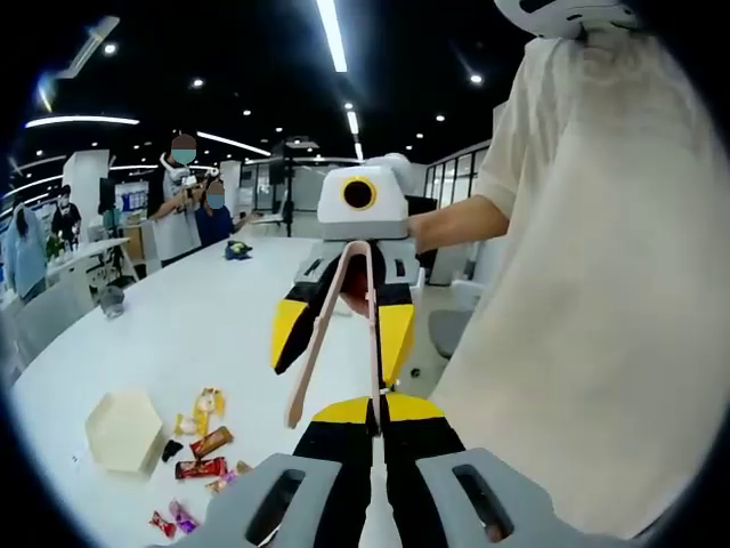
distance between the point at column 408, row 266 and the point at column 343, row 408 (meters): 0.11
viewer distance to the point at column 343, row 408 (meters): 0.09
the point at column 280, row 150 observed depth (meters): 2.05
